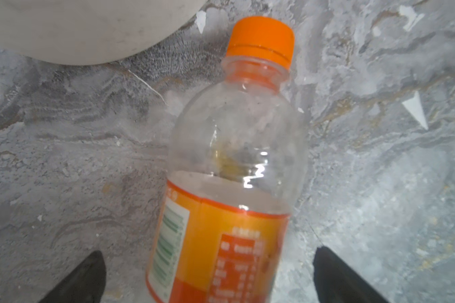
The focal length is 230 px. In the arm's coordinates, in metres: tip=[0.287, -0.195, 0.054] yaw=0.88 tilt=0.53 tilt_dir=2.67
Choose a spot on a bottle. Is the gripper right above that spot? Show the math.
Bottle: pixel (201, 289)
Where the gripper would land: (207, 264)
Offset right in the image ≈ 0.000 m
Offset up in the image ≈ 0.000 m
Image right, in the arm's axes = (cos(yaw), sin(yaw)) = (cos(0.88), sin(0.88)) = (0.637, 0.771)
Image up, in the arm's axes = (-sin(yaw), cos(yaw)) = (-0.771, 0.637)
Move = offset right × image right + offset up × image up = 0.000 × (0.637, 0.771) + 0.000 × (-0.771, 0.637) = (0.000, 0.000) m
Target = tip + move = (0.287, -0.195) + (0.000, 0.000) = (0.287, -0.195) m
Length of the move = √(0.000² + 0.000²) = 0.000 m
Lined up (within 0.02 m)? 0.000 < 0.02, so yes
